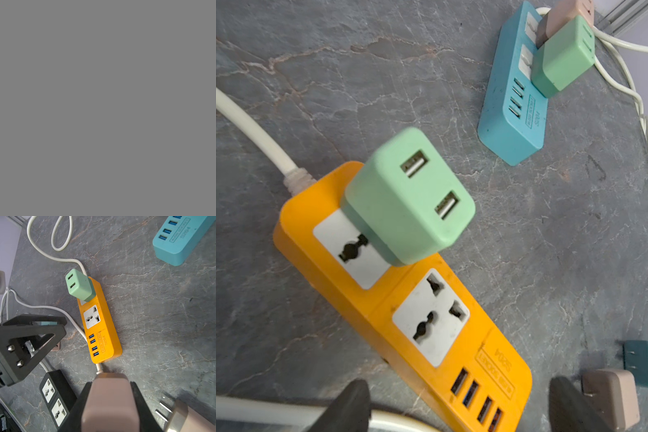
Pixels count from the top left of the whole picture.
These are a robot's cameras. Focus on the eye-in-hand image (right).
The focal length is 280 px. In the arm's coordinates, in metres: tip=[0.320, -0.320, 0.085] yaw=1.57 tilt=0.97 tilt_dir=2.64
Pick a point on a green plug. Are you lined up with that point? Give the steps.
Green plug: pixel (409, 195)
Where the gripper would land, going straight down: (374, 378)
Gap right in the picture ≈ -0.024 m, ignoring height (the point only appears right of the landing spot because of the viewpoint)
Gap up in the picture ≈ 0.060 m
Picture right, in the arm's axes = (cos(yaw), sin(yaw)) = (cos(1.57), sin(1.57)) = (0.001, 1.000)
Picture up, in the arm's axes = (-sin(yaw), cos(yaw)) = (-1.000, 0.001)
Move = gap right × picture right + gap up × picture up = -0.024 × (0.001, 1.000) + 0.060 × (-1.000, 0.001) = (-0.060, -0.024) m
Target = tip + move = (0.320, -0.320) + (-0.060, -0.024) = (0.260, -0.344) m
Length of the move = √((-0.060)² + (-0.024)²) = 0.065 m
Lined up (within 0.02 m)? 0.065 ≥ 0.02, so no
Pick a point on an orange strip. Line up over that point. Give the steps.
Orange strip: pixel (392, 290)
Where the gripper would land, going straight down: (374, 378)
Gap right in the picture ≈ -0.008 m, ignoring height (the point only appears right of the landing spot because of the viewpoint)
Gap up in the picture ≈ 0.038 m
Picture right, in the arm's axes = (cos(yaw), sin(yaw)) = (cos(1.57), sin(1.57)) = (0.001, 1.000)
Picture up, in the arm's axes = (-sin(yaw), cos(yaw)) = (-1.000, 0.001)
Move = gap right × picture right + gap up × picture up = -0.008 × (0.001, 1.000) + 0.038 × (-1.000, 0.001) = (-0.038, -0.008) m
Target = tip + move = (0.320, -0.320) + (-0.038, -0.008) = (0.282, -0.328) m
Length of the move = √((-0.038)² + (-0.008)²) = 0.039 m
Already lined up (within 0.02 m)? 0.039 ≥ 0.02, so no
